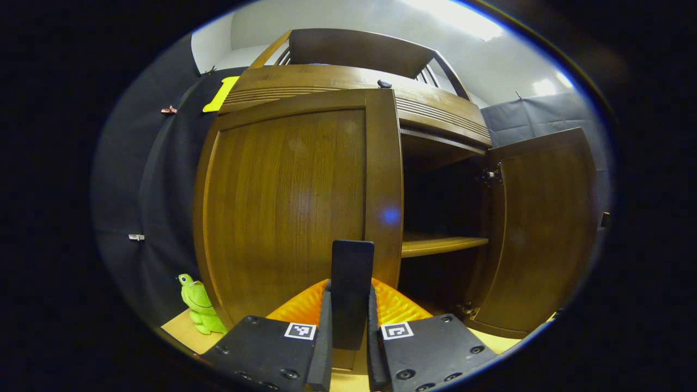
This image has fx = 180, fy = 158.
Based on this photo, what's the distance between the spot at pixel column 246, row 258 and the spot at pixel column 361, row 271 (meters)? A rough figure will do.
0.14 meters

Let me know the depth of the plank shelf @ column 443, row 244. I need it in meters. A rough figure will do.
0.28 meters

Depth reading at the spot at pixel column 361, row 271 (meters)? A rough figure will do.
0.12 meters

